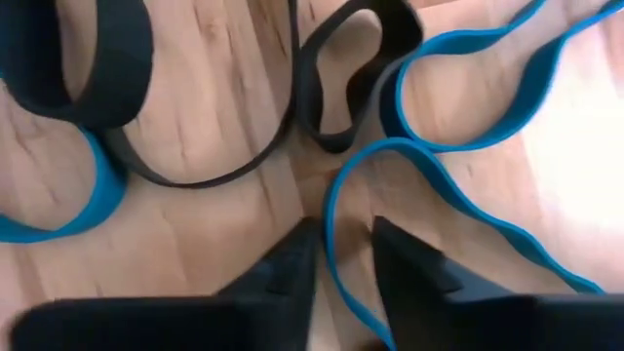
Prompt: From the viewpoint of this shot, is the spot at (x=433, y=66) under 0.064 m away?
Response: no

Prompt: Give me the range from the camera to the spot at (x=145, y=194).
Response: ~104 mm

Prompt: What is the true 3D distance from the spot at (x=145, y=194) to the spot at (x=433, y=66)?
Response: ~110 mm

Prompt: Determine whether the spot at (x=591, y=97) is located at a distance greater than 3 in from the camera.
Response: yes

